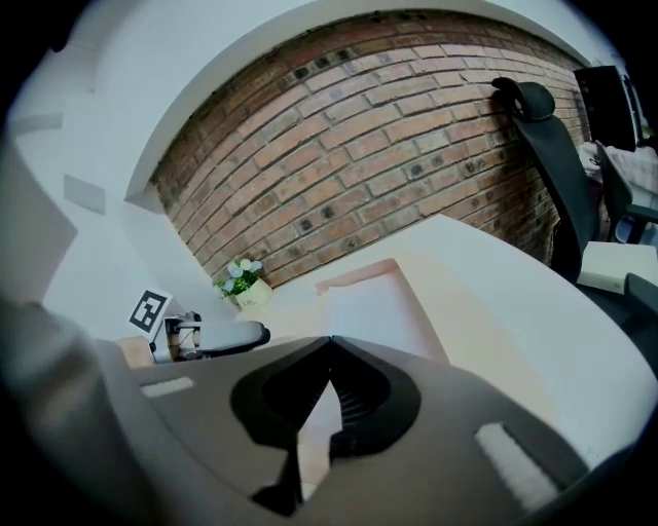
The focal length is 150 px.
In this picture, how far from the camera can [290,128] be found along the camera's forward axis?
0.351m

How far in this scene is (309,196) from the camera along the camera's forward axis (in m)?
0.433

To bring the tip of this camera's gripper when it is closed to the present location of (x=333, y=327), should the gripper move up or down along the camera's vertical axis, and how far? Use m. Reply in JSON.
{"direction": "down", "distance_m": 0.069}

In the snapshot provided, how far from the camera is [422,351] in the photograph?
152mm

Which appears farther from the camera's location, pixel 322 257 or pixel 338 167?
pixel 322 257

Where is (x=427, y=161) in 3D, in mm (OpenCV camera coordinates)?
(275, -280, 360)

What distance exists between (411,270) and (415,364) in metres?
0.155

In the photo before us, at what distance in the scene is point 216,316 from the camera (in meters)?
0.548

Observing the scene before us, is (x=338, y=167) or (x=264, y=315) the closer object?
(x=338, y=167)

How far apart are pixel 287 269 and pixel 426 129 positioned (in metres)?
0.624

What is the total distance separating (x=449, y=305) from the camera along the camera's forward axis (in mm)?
127

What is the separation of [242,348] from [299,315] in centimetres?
19.9

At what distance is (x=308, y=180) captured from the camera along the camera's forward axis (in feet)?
1.351

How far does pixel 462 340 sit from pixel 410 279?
0.096 m

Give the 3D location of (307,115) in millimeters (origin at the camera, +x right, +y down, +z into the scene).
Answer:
(-63, -394, 332)

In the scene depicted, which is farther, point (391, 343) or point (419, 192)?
point (419, 192)

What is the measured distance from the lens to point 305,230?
0.477 meters

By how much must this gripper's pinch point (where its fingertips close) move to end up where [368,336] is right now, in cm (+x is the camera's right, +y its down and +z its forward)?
(6.3, 6.2, 10.9)

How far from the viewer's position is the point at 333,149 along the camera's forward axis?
1.222 ft

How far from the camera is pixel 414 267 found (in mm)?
199

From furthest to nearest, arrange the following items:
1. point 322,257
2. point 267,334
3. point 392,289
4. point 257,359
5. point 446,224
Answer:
1. point 322,257
2. point 446,224
3. point 392,289
4. point 267,334
5. point 257,359

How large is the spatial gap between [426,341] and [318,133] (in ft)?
1.672

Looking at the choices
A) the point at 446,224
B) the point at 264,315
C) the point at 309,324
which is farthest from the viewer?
the point at 264,315

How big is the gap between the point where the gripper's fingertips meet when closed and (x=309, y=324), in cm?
22.1

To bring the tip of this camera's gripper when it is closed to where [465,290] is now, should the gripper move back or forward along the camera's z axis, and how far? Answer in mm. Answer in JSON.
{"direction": "forward", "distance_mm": 25}

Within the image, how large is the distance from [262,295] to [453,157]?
0.754 m

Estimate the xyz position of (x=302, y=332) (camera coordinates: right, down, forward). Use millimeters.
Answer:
(-57, 148, 297)
